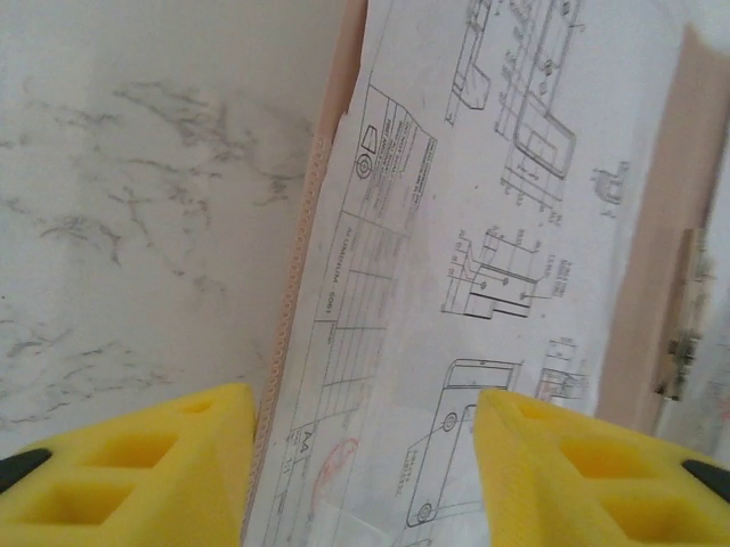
Estimate how far from the lens the point at (59, 352) is.
=> Depth: 15.4 cm.
How far away does the point at (272, 145) sit from the point where this was shot?
=> Estimated at 17.4 cm.
Quick one: how much further out is the point at (493, 286) than the point at (257, 65)?
=> 4.0 cm.
Please tell me the depth of the point at (426, 351) as seen from the camera.
=> Looks like 19.7 cm.
What's farther from the viewpoint: the point at (191, 99) or the point at (106, 515)?
=> I think the point at (191, 99).
